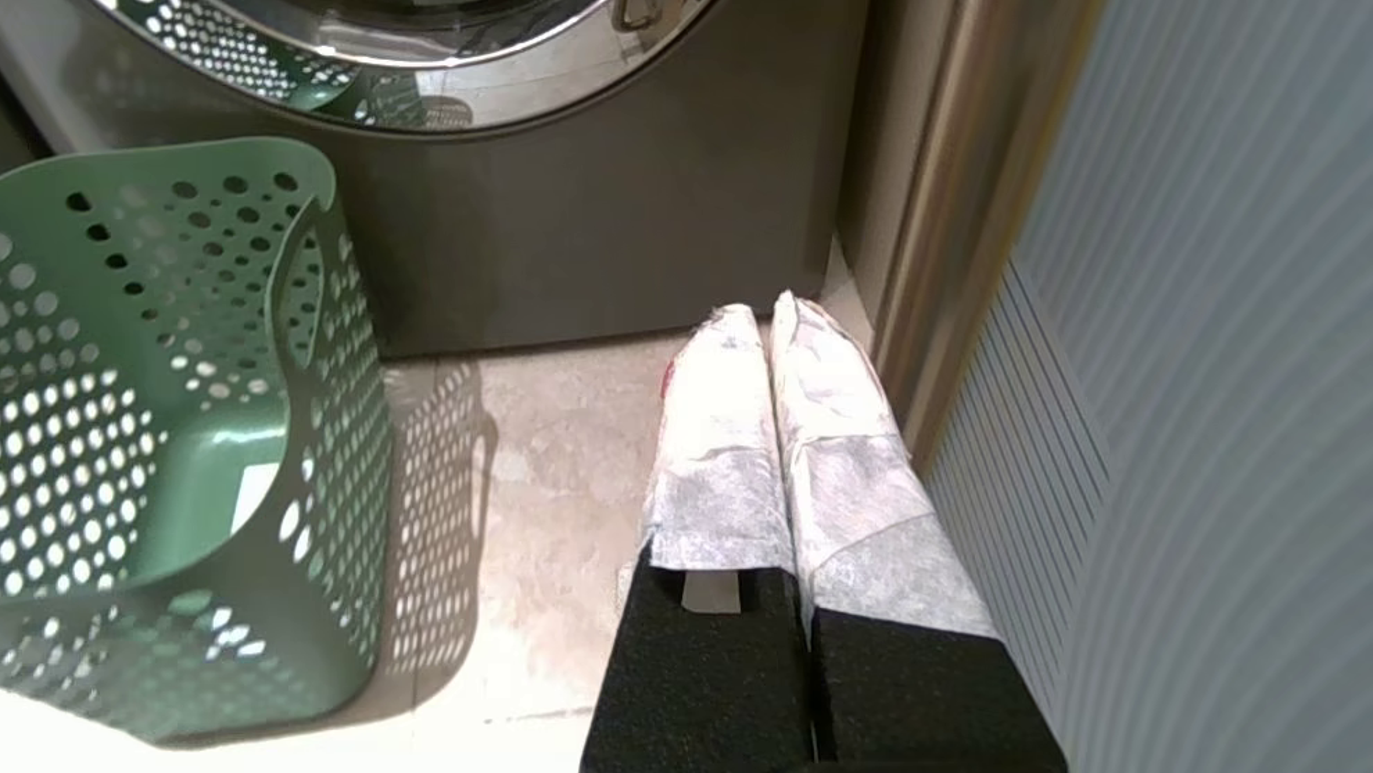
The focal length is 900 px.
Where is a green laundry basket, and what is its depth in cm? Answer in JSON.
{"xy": [147, 321], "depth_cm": 79.1}
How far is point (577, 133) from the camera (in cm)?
74.8
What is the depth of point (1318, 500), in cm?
26.2
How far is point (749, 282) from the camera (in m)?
0.924
